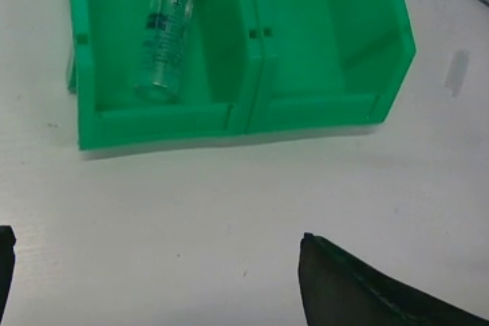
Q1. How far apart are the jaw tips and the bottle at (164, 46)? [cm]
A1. 25.9

